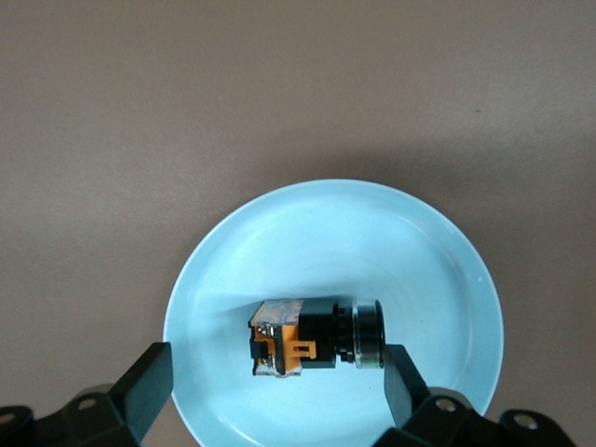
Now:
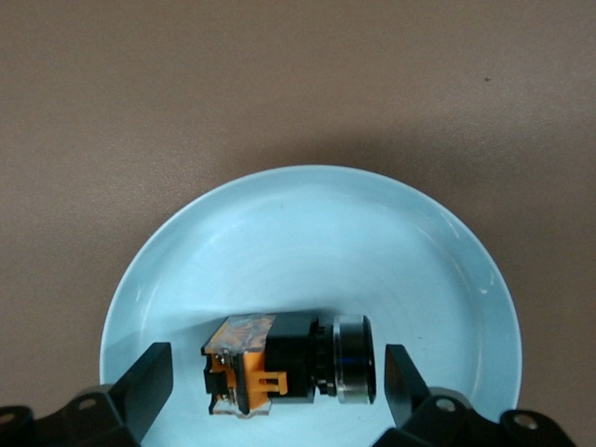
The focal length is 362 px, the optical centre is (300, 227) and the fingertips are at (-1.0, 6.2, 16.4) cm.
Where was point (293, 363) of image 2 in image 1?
[320, 334]
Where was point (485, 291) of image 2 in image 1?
[475, 285]
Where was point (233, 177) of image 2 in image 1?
[269, 188]
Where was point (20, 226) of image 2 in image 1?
[97, 224]
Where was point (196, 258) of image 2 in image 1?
[239, 252]
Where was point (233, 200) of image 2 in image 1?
[269, 206]
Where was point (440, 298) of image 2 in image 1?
[438, 290]
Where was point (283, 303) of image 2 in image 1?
[309, 290]
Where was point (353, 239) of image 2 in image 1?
[367, 239]
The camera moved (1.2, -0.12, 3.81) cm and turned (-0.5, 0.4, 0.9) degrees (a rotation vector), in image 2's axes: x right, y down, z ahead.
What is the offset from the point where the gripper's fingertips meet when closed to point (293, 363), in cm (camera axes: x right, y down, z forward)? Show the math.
Match in image 1: (320, 334)
Lens distortion: small
Corrected for the turn = (320, 334) rotated by (0.5, -0.4, -0.9) degrees = (319, 330)
Shift in y = 330 - 363 = -33 px
Pixels from centre = 330 - 227 = 103 px
Depth = (focal length · move down - pixels from centre · move ahead) / shift = (362 · (-0.12) - 103 · 3.81) / (-33) = (-43.44 - 392.43) / (-33) = -435.87 / (-33) = 13.2 cm
Right of the camera = (x - centre x) · depth / focal length = (293 - 300) · 13.2 / 362 = -0.3 cm
Down from the camera = (y - centre y) · depth / focal length = (363 - 227) · 13.2 / 362 = 5.0 cm
From the fingertips = (right, down, depth) - fingertips = (-0.3, 5.0, 13.2) - (-1.0, 6.2, 16.4) = (0.7, -1.2, -3.2) cm
Is that point where the fingertips would close? maybe
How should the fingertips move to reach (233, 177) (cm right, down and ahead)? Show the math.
Match in image 1: (269, 188)
Lens distortion: small
Corrected for the turn = (269, 188) rotated by (0.5, -0.4, -0.9) degrees = (266, 185)
Shift in x = 266 - 233 = 33 px
Pixels from centre = 266 - 300 = -34 px
Depth = (focal length · move right - pixels from centre · move ahead) / shift = (362 · 1.2 - (-34) · 3.81) / 33 = (434.4 - (-129.54)) / 33 = 563.94 / 33 = 17.1 cm
Right of the camera = (x - centre x) · depth / focal length = (233 - 300) · 17.1 / 362 = -3.2 cm
Down from the camera = (y - centre y) · depth / focal length = (177 - 227) · 17.1 / 362 = -2.4 cm
From the fingertips = (right, down, depth) - fingertips = (-3.2, -2.4, 17.1) - (-1.0, 6.2, 16.4) = (-2.2, -8.6, 0.7) cm
Is that point where the fingertips would close? no
